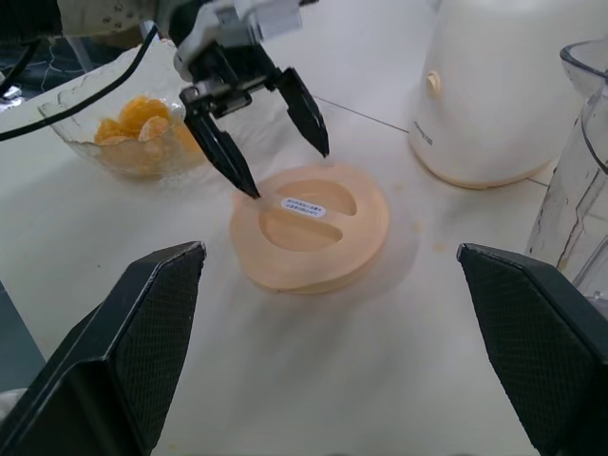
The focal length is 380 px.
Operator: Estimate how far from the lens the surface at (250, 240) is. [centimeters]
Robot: about 29.5 cm
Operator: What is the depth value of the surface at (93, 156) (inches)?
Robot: about 14.0 in
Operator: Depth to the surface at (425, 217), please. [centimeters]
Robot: about 31.0 cm
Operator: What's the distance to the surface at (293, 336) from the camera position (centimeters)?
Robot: about 25.4 cm
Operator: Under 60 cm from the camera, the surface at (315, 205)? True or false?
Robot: true
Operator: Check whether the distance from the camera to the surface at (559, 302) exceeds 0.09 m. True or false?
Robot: false
